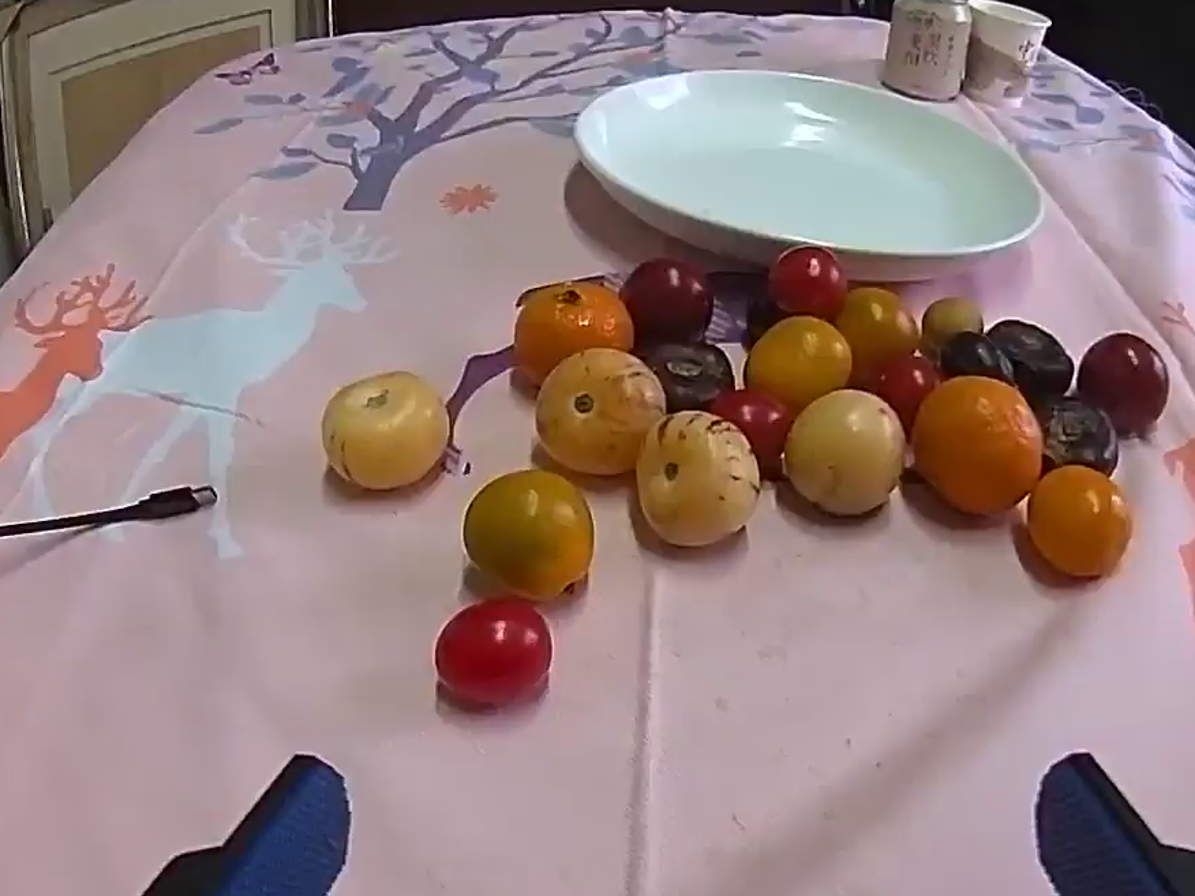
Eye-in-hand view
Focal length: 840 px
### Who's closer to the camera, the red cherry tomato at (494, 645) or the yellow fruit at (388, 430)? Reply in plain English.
Between the red cherry tomato at (494, 645) and the yellow fruit at (388, 430), the one closer to the camera is the red cherry tomato.

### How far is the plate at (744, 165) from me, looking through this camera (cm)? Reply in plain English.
Relative to the camera, the plate at (744, 165) sits at a depth of 45.5 centimeters.

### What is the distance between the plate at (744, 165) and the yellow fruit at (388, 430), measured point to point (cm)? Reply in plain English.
The distance from the plate at (744, 165) to the yellow fruit at (388, 430) is 29.6 centimeters.

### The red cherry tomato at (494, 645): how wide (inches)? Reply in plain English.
The real-world width of the red cherry tomato at (494, 645) is close to 1.2 inches.

